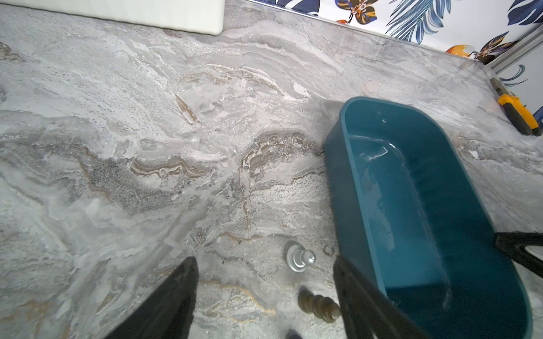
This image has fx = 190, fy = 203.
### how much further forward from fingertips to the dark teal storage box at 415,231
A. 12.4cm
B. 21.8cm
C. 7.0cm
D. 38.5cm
A

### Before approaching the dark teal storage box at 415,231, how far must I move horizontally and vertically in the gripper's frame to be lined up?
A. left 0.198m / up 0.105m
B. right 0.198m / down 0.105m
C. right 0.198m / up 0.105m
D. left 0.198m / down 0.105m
B

